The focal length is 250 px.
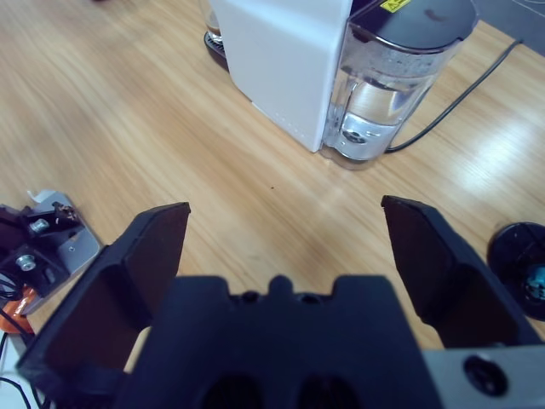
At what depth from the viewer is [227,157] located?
1.113 ft

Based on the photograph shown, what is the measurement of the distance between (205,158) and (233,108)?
9.0 cm

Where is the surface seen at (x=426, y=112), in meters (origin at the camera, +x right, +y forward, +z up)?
(0.209, 0.360, 0.149)

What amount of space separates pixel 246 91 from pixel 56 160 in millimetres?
279

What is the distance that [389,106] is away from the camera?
23.1cm

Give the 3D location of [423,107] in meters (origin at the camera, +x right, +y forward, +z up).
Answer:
(0.207, 0.362, 0.156)

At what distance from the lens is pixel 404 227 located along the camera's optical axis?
0.102m

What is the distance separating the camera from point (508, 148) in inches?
13.24

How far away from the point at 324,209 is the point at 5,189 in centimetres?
42.5

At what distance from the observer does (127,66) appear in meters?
0.404

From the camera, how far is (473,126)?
35.0cm

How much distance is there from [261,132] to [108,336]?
321mm

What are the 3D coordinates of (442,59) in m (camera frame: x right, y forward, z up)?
(0.120, 0.183, 0.115)

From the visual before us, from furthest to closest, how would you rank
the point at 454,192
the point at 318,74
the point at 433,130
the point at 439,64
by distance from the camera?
the point at 433,130
the point at 454,192
the point at 318,74
the point at 439,64

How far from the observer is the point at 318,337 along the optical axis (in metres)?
0.046

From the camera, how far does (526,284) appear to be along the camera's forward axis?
0.249 m

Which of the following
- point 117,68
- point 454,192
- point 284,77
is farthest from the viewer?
point 117,68

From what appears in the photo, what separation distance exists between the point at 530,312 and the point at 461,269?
0.962 feet

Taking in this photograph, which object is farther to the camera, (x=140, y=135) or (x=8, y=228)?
(x=140, y=135)

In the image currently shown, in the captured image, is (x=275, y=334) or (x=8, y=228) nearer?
(x=275, y=334)

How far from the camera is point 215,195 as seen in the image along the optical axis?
31.9 centimetres

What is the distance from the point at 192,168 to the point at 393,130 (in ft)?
0.816

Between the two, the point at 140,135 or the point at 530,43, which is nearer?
the point at 140,135
